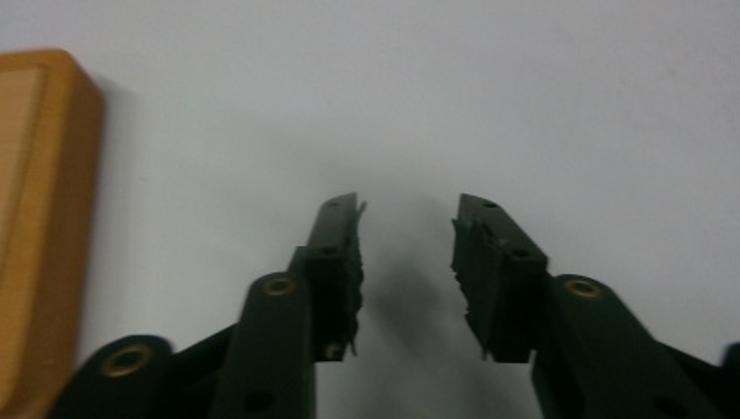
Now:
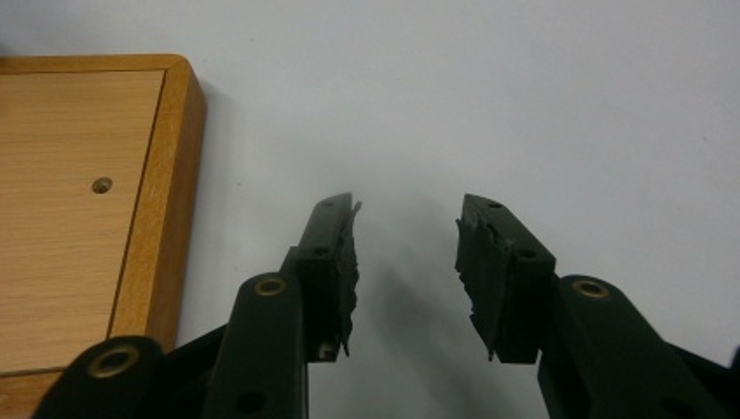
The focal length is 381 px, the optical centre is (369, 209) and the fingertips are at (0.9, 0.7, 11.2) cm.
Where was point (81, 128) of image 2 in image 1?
out of view
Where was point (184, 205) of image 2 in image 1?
[77, 207]
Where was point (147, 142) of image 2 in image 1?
[23, 144]
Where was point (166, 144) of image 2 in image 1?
[46, 144]
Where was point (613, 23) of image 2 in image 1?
out of view
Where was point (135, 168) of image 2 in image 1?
[6, 173]
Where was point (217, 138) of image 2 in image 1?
[118, 135]
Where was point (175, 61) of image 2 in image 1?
[56, 57]
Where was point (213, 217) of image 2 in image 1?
[116, 217]
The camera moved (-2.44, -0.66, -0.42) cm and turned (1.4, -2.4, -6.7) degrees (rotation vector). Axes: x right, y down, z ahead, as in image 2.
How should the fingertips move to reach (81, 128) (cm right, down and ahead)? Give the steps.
Same point in image 1: out of view, so can't triangulate
Depth ≈ 12.5 cm
Right of the camera ≈ -9.6 cm
Down from the camera ≈ -2.7 cm
From the fingertips = (right, down, depth) - fingertips = (-9.6, -2.7, 12.5) - (0.9, 0.7, 11.2) = (-10.5, -3.4, 1.3) cm
Between the fingers? no
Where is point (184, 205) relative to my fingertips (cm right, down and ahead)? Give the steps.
Same point in image 1: (77, 207)
Lens distortion: small
Without the rotation = (77, 207) rotated by (-1.4, 2.4, 6.7) degrees = (103, 184)
Parallax in x = 103 - 184 = -81 px
Pixels from centre = 103 - 369 = -266 px
Depth = (focal length * move right - pixels from centre * move ahead) / parallax = (381 * (-2.44) - (-266) * (-0.42)) / (-81) = (-929.64 - 111.72) / (-81) = -1041.36 / (-81) = 12.9 cm
Right of the camera = (x - centre x) * depth / focal length = (184 - 369) * 12.9 / 381 = -6.3 cm
Down from the camera = (y - centre y) * depth / focal length = (205 - 209) * 12.9 / 381 = -0.1 cm
From the fingertips = (right, down, depth) - fingertips = (-6.3, -0.1, 12.9) - (0.9, 0.7, 11.2) = (-7.2, -0.8, 1.7) cm
Between the fingers? no
